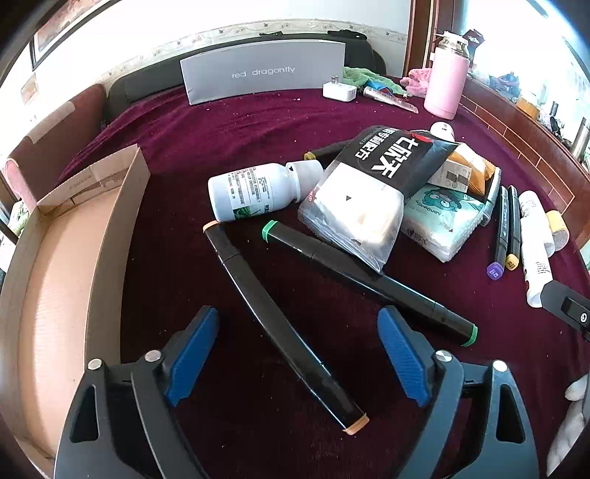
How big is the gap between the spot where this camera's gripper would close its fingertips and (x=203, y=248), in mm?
70

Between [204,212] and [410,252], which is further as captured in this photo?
[204,212]

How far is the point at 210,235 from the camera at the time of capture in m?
0.132

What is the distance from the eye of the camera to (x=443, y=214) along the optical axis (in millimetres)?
128

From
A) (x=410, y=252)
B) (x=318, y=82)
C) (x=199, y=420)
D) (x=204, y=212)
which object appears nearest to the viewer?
(x=199, y=420)

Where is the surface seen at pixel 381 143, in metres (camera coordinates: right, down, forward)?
(0.054, -0.066, 0.124)

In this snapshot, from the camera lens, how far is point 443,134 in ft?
0.625

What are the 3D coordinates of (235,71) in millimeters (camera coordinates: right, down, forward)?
(-100, -293, 280)

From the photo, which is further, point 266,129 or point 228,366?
point 266,129

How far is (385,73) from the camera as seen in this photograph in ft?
3.446

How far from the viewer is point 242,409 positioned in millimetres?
86

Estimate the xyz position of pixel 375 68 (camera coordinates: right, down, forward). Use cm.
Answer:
(49.5, -111.5, 100.7)

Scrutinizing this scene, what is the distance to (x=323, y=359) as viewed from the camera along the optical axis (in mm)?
101

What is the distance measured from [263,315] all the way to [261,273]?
0.032 metres

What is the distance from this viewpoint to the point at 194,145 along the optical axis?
0.223 meters

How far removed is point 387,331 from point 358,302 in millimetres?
27

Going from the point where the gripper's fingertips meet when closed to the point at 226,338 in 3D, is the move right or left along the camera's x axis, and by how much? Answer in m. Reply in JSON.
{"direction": "left", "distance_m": 0.036}

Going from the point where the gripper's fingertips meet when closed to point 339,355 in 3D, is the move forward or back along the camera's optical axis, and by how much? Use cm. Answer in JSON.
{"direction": "back", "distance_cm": 2.8}

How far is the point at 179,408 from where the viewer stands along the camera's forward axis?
83 millimetres

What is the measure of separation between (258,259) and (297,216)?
0.040m

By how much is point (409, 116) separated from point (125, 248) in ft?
1.303

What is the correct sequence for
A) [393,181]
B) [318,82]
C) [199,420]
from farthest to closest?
[318,82] → [393,181] → [199,420]

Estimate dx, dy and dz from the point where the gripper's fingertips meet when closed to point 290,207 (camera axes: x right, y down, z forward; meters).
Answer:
(-0.004, -0.064, 0.028)

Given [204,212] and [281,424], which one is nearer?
[281,424]

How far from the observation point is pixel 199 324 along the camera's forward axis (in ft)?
0.294

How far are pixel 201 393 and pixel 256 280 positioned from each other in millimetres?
68

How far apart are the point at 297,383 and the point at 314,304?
0.043 m
